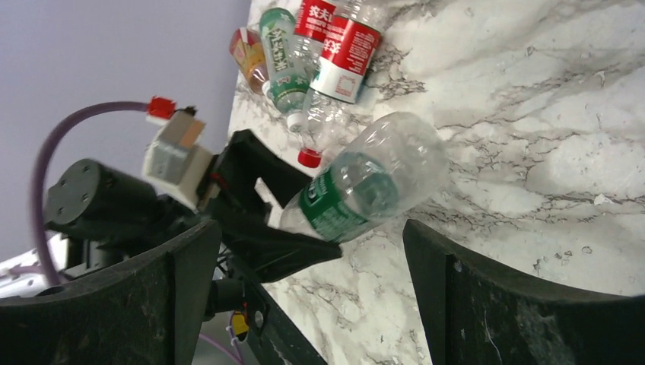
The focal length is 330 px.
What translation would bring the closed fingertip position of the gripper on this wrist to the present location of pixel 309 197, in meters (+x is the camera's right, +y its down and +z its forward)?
(-0.006, -0.008, 0.125)

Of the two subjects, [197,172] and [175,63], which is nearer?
[197,172]

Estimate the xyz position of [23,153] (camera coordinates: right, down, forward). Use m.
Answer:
(-0.587, -0.061, 0.634)

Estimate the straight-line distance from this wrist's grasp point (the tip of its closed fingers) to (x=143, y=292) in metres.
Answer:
0.076

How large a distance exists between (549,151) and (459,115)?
9.0 cm

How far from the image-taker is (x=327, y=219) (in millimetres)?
265

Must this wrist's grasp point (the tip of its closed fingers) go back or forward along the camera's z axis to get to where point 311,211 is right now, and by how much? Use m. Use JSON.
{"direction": "forward", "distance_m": 0.124}

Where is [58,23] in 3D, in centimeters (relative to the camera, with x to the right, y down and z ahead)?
(-50.1, -30.2, 61.2)

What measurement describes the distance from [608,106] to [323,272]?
1.200ft

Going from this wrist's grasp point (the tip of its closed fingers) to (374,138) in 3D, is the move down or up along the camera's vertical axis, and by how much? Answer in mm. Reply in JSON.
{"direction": "up", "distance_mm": 50}

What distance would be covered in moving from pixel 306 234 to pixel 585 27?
0.269 meters

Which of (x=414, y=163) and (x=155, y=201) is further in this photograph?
(x=155, y=201)

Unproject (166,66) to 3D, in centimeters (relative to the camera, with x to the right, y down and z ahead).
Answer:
(-35.4, -26.3, 72.9)

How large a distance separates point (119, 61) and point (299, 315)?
0.625m

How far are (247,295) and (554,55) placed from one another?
23.68 inches

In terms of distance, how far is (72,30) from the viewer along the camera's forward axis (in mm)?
626

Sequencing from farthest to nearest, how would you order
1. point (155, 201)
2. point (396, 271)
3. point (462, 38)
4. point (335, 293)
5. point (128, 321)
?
1. point (335, 293)
2. point (396, 271)
3. point (462, 38)
4. point (155, 201)
5. point (128, 321)

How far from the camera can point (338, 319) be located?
44.2 cm

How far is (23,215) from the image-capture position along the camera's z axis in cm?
66.1

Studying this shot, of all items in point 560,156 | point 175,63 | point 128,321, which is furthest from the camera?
point 175,63

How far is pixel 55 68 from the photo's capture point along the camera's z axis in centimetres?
62.6

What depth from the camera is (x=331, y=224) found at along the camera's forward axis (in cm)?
26.6

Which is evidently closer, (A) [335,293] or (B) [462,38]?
(B) [462,38]

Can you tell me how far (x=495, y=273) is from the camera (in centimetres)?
8.4

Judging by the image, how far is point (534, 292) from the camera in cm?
6.8

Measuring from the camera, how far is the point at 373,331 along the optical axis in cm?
39.2

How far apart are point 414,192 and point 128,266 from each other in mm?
188
